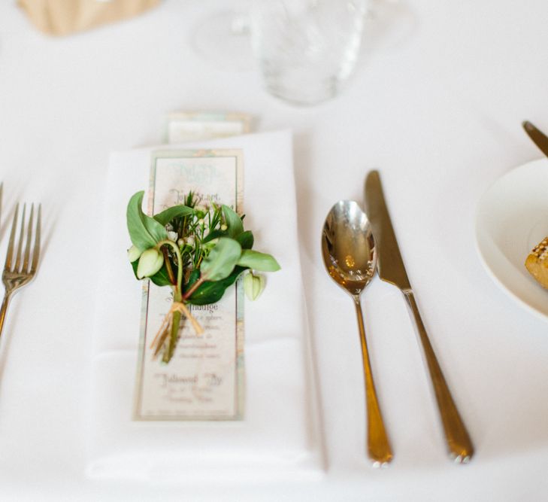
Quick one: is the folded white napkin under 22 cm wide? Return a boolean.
True
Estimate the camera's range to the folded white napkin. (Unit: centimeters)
54.3 cm
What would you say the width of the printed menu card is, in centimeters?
6.5 cm
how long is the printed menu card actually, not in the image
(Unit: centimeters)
17.7 cm
